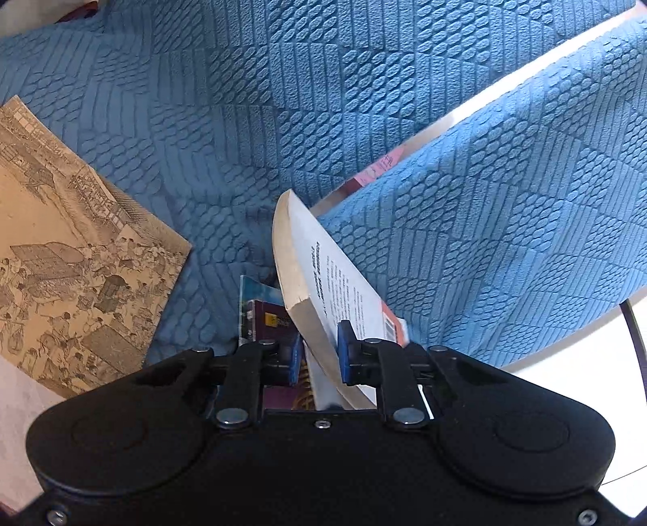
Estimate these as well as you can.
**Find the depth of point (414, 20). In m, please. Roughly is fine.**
0.19 metres.

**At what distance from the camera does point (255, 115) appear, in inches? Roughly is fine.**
10 inches.

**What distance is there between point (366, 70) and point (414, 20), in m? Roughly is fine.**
0.06 metres.

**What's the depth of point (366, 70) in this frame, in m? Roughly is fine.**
0.22 metres.

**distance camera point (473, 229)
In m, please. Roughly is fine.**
0.26 metres.

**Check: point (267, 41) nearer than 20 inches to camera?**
Yes.

